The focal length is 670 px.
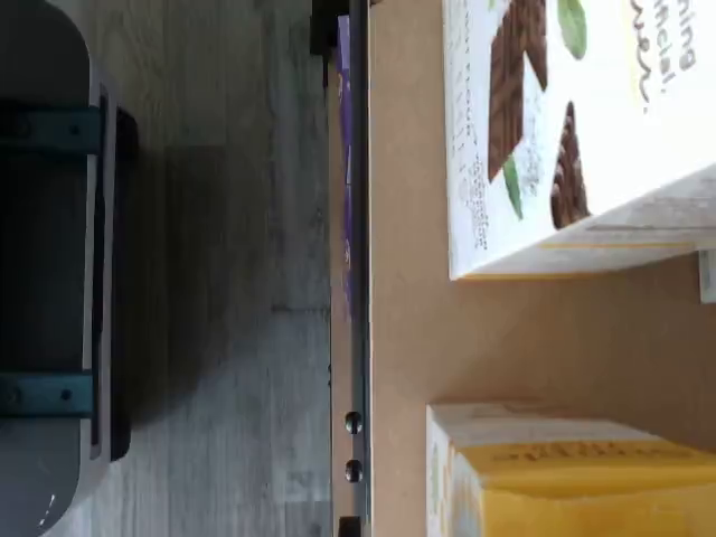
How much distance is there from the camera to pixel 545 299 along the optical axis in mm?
251

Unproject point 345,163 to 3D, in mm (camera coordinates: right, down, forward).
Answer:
(-29, -150, 868)

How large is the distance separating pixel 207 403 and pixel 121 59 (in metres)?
0.522

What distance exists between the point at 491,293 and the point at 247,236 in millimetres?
779

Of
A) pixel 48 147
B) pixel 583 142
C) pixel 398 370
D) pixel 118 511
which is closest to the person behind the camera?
pixel 583 142

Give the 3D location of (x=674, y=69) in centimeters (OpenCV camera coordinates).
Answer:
(4.0, -2.8, 8.9)

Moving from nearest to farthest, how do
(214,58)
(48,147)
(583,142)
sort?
(583,142) → (48,147) → (214,58)

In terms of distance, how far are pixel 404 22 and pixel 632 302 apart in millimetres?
136

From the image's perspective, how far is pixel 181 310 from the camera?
97.6cm

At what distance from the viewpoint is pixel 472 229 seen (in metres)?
0.209

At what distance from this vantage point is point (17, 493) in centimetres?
61.3

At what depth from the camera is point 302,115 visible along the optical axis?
1018mm

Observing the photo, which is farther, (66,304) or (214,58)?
(214,58)

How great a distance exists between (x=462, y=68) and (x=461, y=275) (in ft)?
0.224

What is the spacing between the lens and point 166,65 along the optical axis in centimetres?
101.1

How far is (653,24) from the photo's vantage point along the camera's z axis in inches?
3.68

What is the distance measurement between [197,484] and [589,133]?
36.89 inches

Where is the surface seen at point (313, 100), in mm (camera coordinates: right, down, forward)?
(-81, -273, 1021)

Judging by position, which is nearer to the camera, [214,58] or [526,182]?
[526,182]

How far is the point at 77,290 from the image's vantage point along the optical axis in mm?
637

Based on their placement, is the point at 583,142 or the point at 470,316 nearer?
the point at 583,142

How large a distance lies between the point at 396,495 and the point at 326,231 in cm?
77.9

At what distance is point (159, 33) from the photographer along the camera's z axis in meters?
1.015
